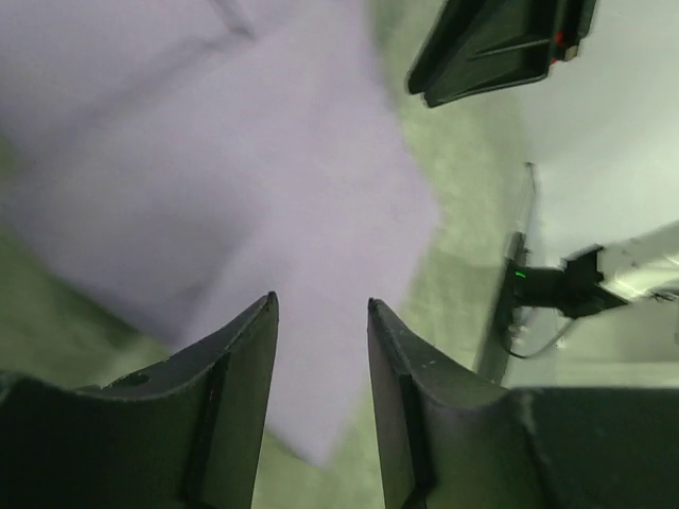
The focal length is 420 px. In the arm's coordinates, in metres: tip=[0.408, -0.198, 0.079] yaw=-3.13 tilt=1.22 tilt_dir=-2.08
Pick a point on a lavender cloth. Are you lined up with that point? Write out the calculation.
Lavender cloth: pixel (223, 167)
Going straight down, the gripper lands at: (206, 301)
Offset right in the image ≈ 0.006 m
Offset up in the image ≈ 0.063 m
Image right, in the arm's axes = (cos(yaw), sin(yaw)) = (cos(-3.13), sin(-3.13)) = (-1.000, -0.012)
Image up, in the arm's axes = (-sin(yaw), cos(yaw)) = (0.012, -1.000)
Move = offset right · image right + offset up · image up = 0.006 · (-1.000, -0.012) + 0.063 · (0.012, -1.000) = (-0.005, -0.063) m
Goal = tip + move = (0.408, -0.198) + (-0.005, -0.063) = (0.403, -0.261) m
Distance to move = √((-0.005)² + (-0.063)²) = 0.063 m
Lined up (within 0.02 m)? 0.063 ≥ 0.02, so no
